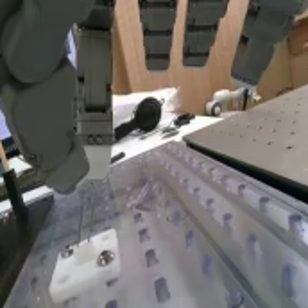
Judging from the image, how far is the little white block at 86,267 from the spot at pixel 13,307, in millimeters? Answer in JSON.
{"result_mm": 48}

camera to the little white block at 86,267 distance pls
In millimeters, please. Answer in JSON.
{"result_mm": 136}

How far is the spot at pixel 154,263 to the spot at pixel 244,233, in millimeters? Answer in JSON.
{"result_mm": 50}

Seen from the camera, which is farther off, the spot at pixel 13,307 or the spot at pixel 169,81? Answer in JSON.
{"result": "spot at pixel 169,81"}

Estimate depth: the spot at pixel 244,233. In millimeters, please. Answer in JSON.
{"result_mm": 134}

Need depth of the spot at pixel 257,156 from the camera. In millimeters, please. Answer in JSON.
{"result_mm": 224}

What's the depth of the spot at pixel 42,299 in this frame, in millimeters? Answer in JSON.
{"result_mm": 136}

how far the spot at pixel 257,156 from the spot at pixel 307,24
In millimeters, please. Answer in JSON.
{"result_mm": 3596}

